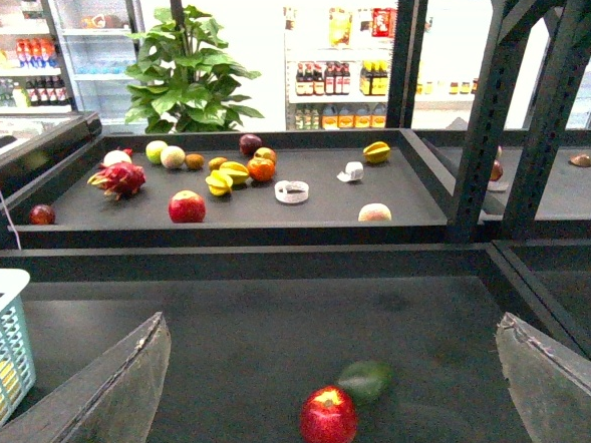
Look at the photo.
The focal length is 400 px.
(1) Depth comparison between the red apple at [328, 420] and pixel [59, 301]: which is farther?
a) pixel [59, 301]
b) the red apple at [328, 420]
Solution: a
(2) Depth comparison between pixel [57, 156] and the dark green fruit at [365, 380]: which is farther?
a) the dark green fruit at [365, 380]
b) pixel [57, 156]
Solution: b
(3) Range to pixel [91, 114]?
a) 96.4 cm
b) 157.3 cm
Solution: b
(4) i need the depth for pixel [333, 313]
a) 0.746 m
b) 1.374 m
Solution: a
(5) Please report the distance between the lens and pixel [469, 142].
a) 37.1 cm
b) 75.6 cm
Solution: b
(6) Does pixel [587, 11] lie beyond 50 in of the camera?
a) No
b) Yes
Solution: a
